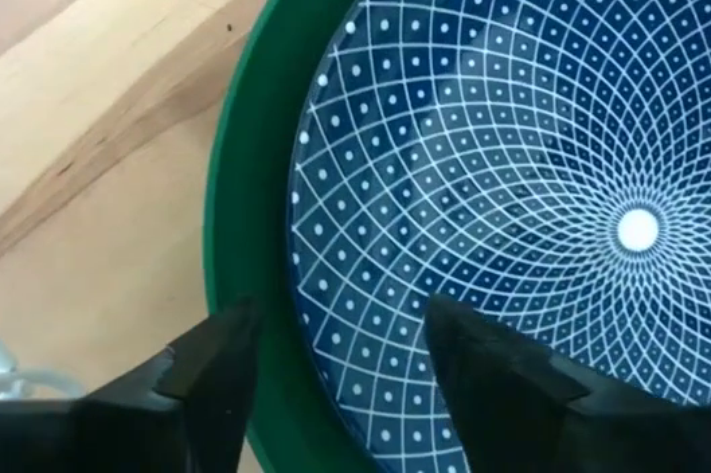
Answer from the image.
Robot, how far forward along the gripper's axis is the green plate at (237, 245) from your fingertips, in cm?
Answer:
1.7 cm
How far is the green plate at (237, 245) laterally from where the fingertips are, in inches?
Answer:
Left 1.1 in
